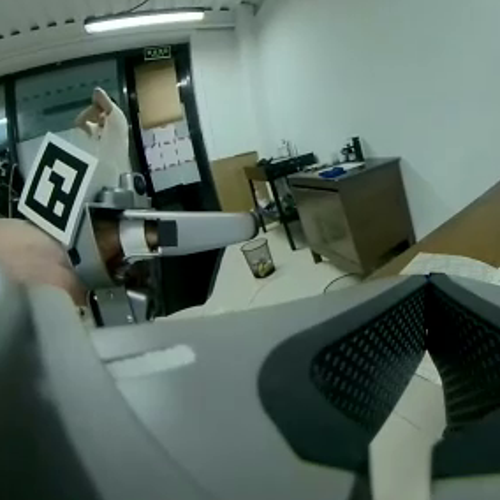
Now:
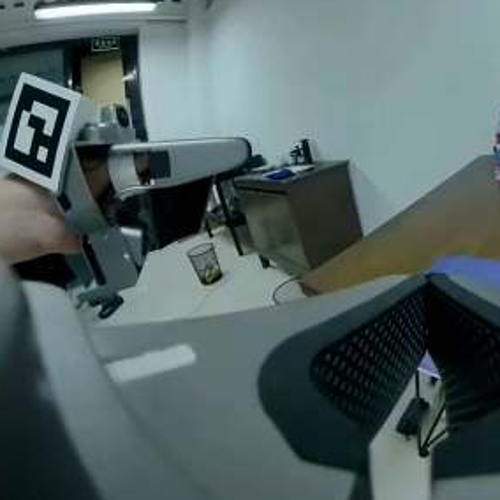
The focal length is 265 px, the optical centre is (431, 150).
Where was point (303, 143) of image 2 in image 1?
[354, 141]
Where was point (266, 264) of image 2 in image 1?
[318, 260]
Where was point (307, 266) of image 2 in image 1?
[358, 263]
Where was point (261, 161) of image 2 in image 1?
[313, 159]
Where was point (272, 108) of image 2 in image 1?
[322, 107]
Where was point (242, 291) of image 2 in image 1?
[294, 285]
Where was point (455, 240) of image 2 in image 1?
out of view
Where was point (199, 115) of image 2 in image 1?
[252, 116]
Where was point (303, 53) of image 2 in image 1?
[351, 52]
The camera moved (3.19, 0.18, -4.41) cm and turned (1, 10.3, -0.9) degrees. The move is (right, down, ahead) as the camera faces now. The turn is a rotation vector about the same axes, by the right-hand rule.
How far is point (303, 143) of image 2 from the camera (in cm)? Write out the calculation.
In image 1: (354, 141)
Lens distortion: too large to triangulate
Estimated depth ≈ 184.9 cm
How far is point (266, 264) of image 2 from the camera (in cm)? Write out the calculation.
In image 1: (318, 260)
Lens distortion: too large to triangulate
Estimated depth ≈ 184.0 cm
